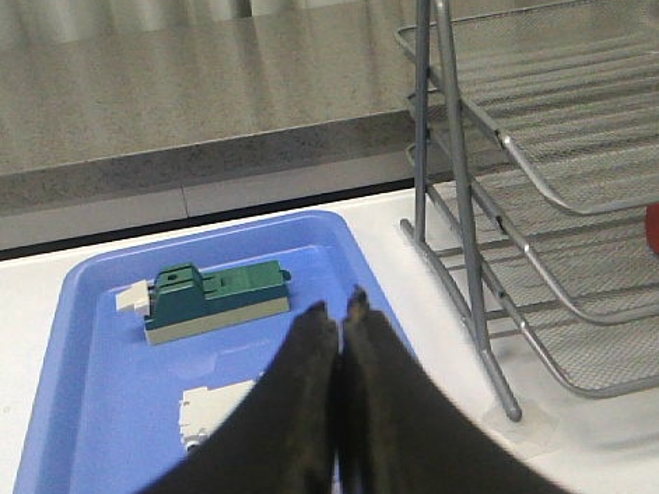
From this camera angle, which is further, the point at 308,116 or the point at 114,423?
the point at 308,116

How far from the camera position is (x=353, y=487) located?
97 mm

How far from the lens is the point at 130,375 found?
1.794ft

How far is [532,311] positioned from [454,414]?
47.6 centimetres

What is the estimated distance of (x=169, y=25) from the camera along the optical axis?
124.1 cm

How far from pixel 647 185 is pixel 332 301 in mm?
286

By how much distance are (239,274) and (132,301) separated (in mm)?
90

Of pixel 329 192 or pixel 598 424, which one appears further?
pixel 329 192

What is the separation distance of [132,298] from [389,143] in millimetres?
328

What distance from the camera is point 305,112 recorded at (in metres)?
0.756

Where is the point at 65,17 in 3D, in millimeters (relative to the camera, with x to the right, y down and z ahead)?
(-460, -399, 1182)

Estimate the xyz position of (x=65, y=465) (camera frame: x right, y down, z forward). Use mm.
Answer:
(-173, 142, 465)

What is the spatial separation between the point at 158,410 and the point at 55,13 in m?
0.926

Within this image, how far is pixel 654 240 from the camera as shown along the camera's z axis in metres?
0.428

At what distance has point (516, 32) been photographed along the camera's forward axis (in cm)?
64.3

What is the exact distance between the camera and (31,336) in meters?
0.615

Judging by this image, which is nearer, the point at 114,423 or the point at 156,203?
the point at 114,423

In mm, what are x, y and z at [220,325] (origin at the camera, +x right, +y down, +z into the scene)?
(-91, 65, 581)

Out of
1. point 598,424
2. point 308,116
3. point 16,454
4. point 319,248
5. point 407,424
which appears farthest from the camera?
point 308,116

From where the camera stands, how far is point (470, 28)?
640 millimetres

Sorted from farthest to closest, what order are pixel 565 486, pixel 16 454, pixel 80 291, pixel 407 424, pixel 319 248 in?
pixel 319 248 > pixel 80 291 > pixel 16 454 > pixel 565 486 > pixel 407 424

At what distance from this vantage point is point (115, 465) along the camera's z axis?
1.545 ft

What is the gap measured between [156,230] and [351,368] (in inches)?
27.03
